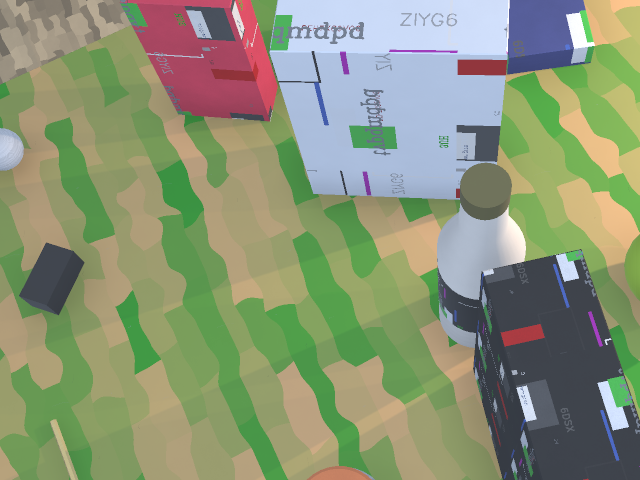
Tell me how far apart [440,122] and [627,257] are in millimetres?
184

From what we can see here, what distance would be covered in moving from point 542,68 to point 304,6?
29.5cm

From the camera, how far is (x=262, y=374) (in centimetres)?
73.8

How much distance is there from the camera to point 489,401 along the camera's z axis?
25.40 inches

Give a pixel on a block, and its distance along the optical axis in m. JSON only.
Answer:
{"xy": [52, 278], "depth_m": 0.770}

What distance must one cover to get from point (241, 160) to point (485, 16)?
11.99 inches

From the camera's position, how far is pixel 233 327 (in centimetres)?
75.8

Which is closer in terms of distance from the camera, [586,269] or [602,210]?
[586,269]

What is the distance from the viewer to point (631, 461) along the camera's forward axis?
468 mm

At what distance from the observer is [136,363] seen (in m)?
0.757

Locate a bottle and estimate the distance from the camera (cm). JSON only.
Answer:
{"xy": [475, 247], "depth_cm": 57.0}

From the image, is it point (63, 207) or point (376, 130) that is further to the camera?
point (63, 207)

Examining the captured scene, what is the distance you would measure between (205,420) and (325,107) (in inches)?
10.75

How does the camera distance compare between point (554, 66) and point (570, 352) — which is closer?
point (570, 352)

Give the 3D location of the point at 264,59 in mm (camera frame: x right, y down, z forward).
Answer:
(-49, -161, 794)

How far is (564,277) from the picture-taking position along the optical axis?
0.514 m

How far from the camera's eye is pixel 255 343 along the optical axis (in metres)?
0.750

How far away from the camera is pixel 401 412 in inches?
27.95

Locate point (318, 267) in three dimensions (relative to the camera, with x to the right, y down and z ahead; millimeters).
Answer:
(-1, 24, 770)
